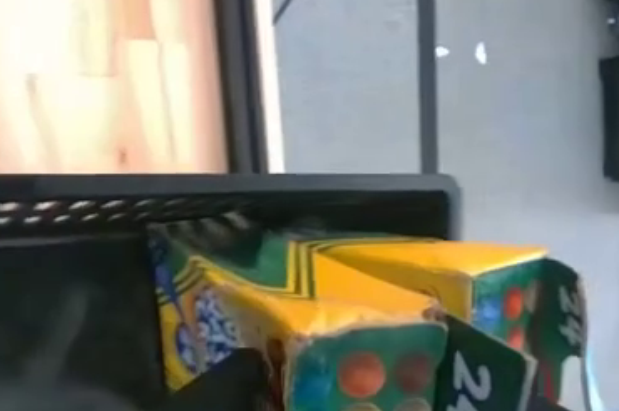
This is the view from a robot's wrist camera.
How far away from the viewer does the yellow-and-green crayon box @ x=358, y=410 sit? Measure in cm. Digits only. 8.2
